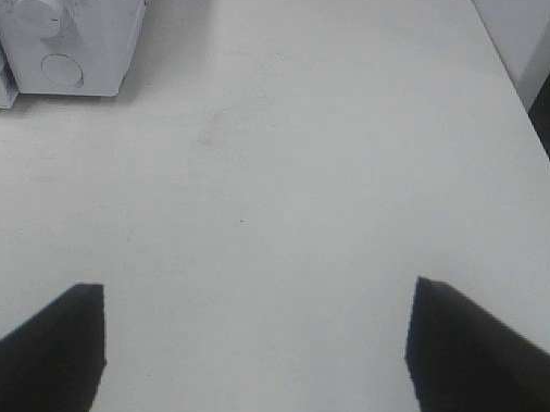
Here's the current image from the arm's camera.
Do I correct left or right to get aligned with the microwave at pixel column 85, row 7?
left

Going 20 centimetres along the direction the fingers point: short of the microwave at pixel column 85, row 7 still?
Yes.

